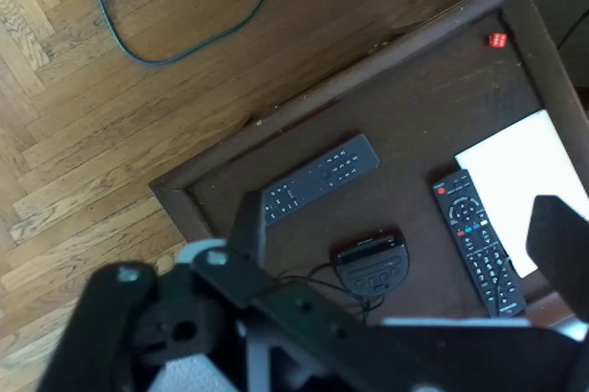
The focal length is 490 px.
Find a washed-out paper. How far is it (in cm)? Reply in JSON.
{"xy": [530, 180], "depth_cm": 63.1}
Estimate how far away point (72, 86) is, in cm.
127.1
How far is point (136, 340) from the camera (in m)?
0.091
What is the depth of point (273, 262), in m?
0.657
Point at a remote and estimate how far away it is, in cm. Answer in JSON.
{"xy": [329, 177], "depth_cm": 61.1}
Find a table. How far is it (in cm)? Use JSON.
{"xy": [439, 102], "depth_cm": 61.4}
